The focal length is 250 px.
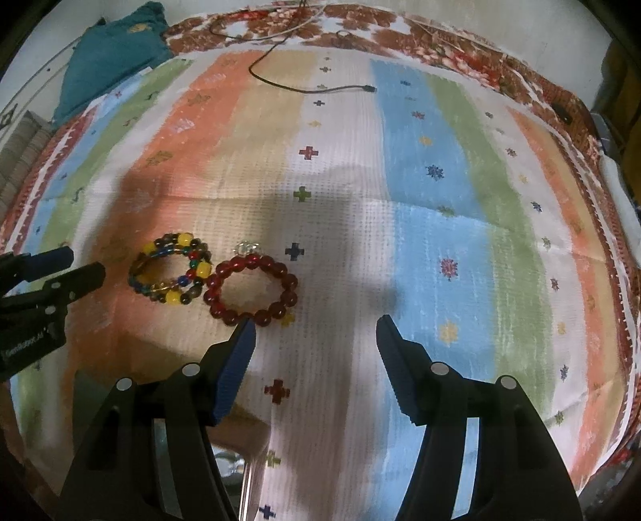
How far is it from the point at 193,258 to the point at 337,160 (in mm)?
173

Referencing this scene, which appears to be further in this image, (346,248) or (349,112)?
(349,112)

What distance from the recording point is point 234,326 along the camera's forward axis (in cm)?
18.2

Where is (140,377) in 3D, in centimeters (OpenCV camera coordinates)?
(-15.6, 10.0, 15.4)

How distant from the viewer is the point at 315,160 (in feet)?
0.798

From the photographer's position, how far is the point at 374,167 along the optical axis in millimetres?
243

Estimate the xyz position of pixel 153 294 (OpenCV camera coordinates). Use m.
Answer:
(-0.145, 0.028, 0.178)

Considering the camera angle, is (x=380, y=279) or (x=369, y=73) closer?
(x=380, y=279)

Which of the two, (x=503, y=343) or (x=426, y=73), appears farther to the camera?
(x=426, y=73)

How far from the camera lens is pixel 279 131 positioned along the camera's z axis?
0.860 ft

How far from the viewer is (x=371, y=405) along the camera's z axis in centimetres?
15.9

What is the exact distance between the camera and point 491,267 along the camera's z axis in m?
0.208

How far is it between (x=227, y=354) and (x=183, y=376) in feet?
0.061

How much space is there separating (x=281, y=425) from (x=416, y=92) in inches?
19.08

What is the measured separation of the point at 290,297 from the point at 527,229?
11.87 inches

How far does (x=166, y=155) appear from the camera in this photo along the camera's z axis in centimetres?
24.4

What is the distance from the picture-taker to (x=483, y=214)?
23.0 centimetres
